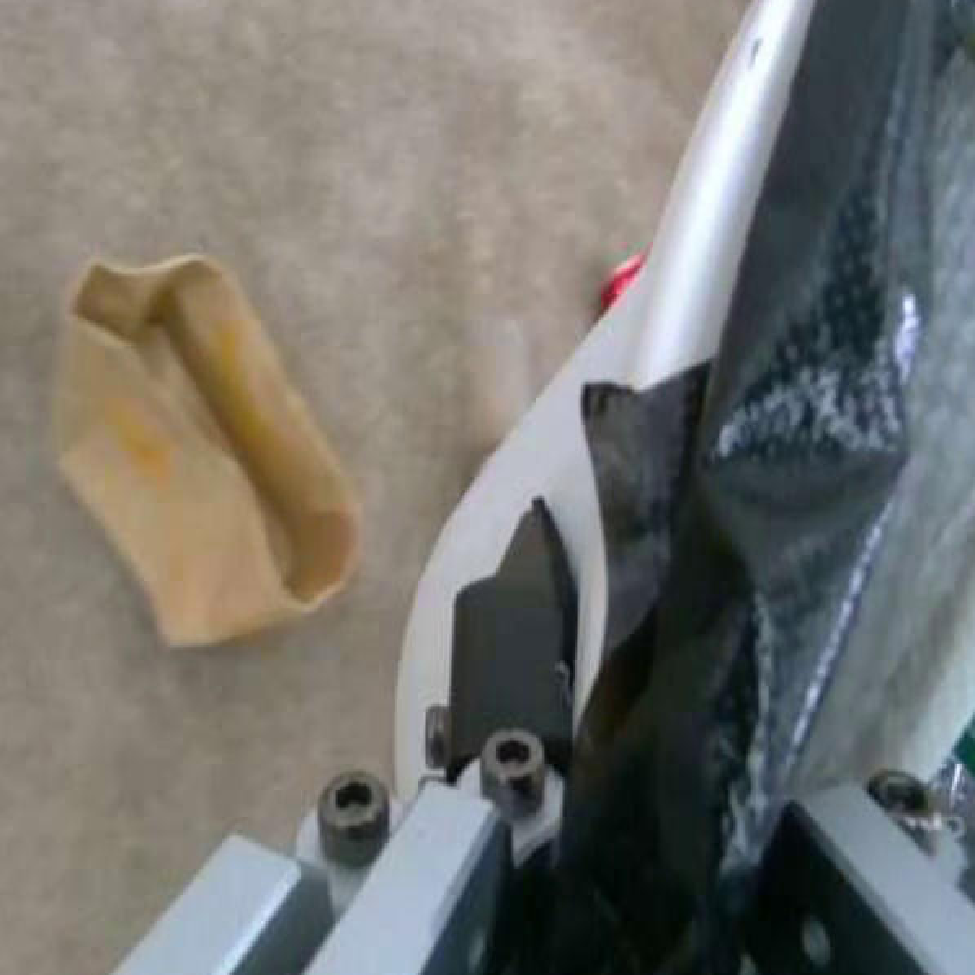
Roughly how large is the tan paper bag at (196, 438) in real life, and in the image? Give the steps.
Physical span: about 13.0 cm
Edge pixels: (81, 502), (293, 385)
Span in the image = sqrt((293 - 81)^2 + (502 - 385)^2) = 242 px
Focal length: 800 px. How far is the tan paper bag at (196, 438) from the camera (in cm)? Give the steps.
Depth = focal length * physical span / span in the image = 800 * 13.0 / 242 = 43.0 cm
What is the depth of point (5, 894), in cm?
39.9
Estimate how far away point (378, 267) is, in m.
0.593
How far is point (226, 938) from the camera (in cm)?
7.3
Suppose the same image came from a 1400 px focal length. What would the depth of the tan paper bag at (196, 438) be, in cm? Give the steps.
Depth = focal length * physical span / span in the image = 1400 * 13.0 / 242 = 75.2 cm
